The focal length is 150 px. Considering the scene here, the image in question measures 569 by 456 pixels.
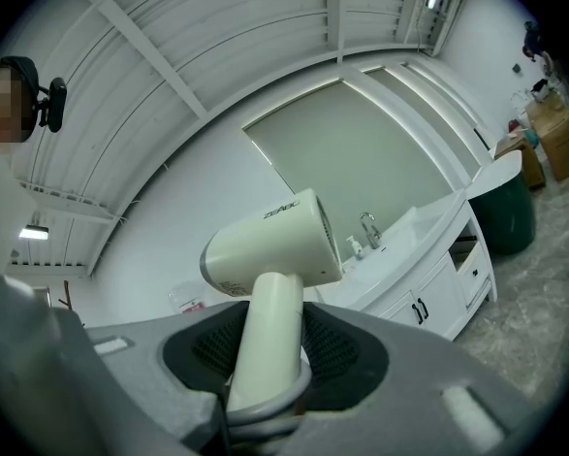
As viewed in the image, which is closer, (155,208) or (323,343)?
(323,343)

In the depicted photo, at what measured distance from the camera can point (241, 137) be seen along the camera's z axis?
51.04 inches

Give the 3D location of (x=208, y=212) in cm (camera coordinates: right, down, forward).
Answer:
(-69.6, -14.3, 125.2)

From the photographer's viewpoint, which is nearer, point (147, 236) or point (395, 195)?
point (395, 195)

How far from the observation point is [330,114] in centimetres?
131.6

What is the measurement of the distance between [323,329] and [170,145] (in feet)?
6.616

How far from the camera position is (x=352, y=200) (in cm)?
117.0

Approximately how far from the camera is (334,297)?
678 millimetres

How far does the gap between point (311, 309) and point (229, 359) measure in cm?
5.9

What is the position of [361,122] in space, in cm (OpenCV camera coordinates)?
(79.8, -109.4, 124.8)

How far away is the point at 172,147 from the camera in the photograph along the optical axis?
125.7cm

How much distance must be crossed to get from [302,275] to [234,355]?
69 mm

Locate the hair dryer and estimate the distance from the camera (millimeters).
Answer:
[272,245], 91 millimeters

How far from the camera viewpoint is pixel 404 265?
1.642ft

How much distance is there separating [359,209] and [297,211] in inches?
48.65

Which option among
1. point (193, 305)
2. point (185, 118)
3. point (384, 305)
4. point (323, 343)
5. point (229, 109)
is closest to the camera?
point (323, 343)

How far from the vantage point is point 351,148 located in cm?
123.0

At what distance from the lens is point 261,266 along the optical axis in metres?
0.092
